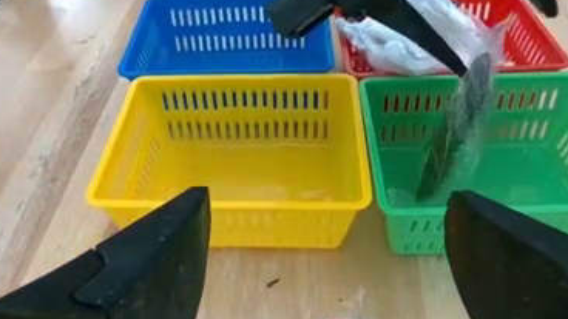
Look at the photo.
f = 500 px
<question>Checking: how far is the spot at pixel (352, 305) from my camera right now? Answer in a sentence.</question>
<answer>I'd say 27.9 cm.</answer>
<question>distance camera the spot at pixel (110, 28)
Tell me briefly.</question>
<answer>Roughly 49.0 cm from the viewpoint.</answer>
<question>Judge whether the spot at pixel (355, 265) lies more than 37 cm away from the camera.</question>
<answer>no</answer>
<question>Estimate how far from the lens the spot at pixel (111, 19) is. Tell me briefly.</question>
<answer>Looks like 50.4 cm.</answer>
<question>The spot at pixel (6, 70) is how far from the camera? Answer in a sentence.</question>
<answer>The spot at pixel (6, 70) sits about 44.9 cm away.</answer>
<question>From the camera, how far is the spot at pixel (499, 285)? Answer in a sentence.</question>
<answer>The depth is 8.5 cm.</answer>
<question>What's the distance from my viewpoint to the spot at pixel (131, 305)? Tell me briefly.</question>
<answer>Roughly 6.5 cm from the viewpoint.</answer>
<question>Find the real distance, not the image one, between the spot at pixel (6, 70) and the spot at pixel (111, 19). Tell me briefly.</question>
<answer>approx 11.4 cm</answer>
